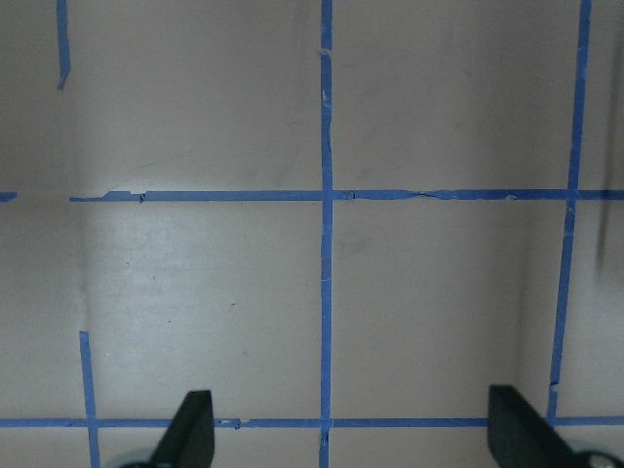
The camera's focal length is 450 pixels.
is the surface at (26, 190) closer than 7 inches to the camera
No
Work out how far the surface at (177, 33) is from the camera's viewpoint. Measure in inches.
16.3 inches
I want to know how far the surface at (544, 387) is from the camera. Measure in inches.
18.5 inches
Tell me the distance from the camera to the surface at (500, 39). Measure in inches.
16.4 inches
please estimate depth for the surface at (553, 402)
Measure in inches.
18.6 inches
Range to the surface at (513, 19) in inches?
16.3 inches
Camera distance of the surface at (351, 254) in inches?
17.6 inches
